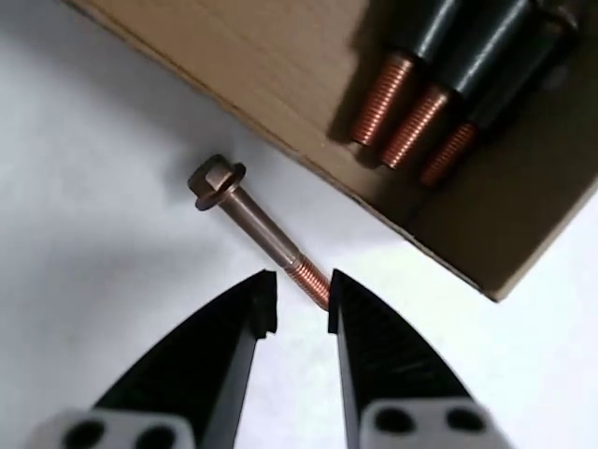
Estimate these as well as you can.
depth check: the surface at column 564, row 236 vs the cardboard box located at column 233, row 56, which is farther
The surface at column 564, row 236 is the more distant one.
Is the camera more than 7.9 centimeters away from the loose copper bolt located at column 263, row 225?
Yes
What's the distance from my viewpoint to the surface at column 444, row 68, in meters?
The depth is 0.14 meters.
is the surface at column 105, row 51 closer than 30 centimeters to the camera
Yes
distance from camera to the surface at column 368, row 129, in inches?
6 inches.
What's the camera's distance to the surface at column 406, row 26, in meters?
Estimated at 0.14 meters.
